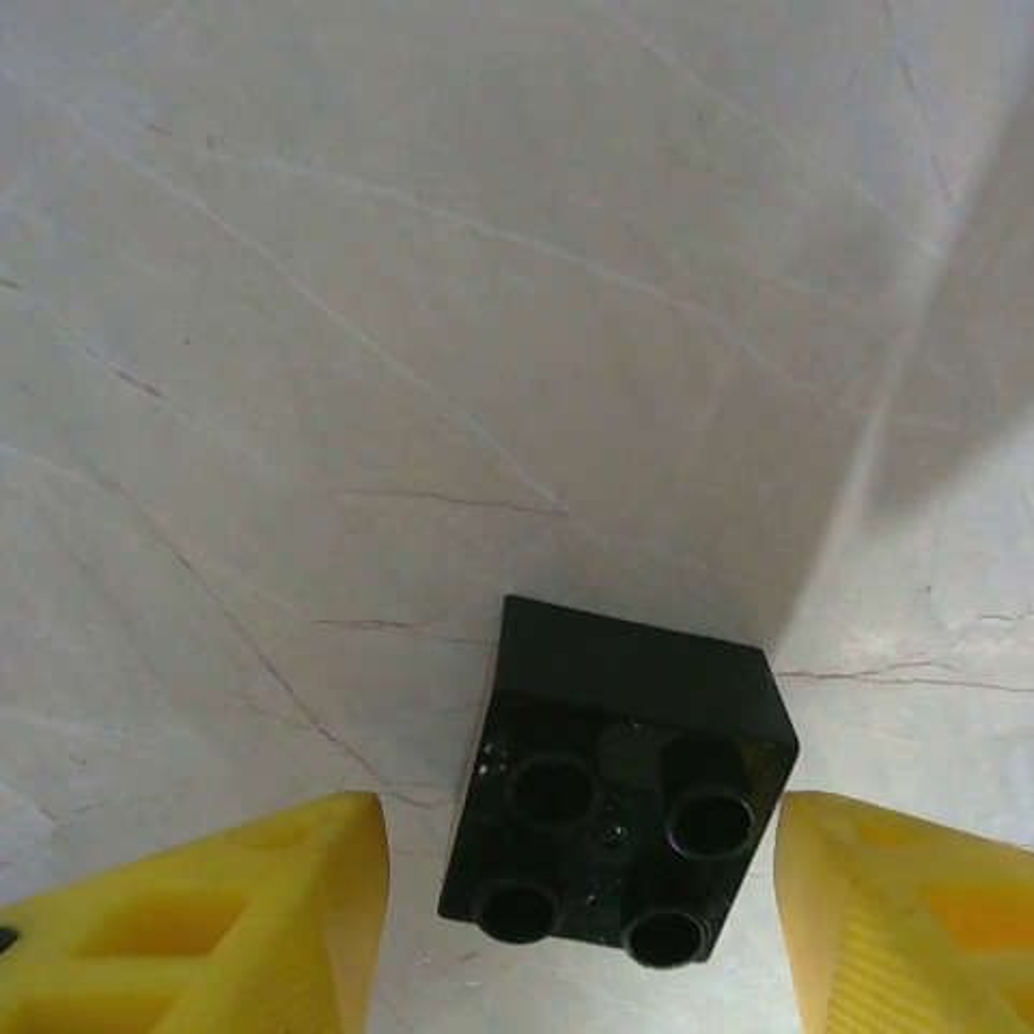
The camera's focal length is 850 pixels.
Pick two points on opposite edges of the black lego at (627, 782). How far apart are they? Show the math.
Real size: about 3.6 cm
Edges: (592, 944), (661, 631)
Apparent size = sqrt((661 - 592)^2 + (944 - 631)^2) = 321 px
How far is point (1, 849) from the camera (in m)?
0.113
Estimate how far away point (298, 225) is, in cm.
8.3
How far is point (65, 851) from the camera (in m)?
0.113
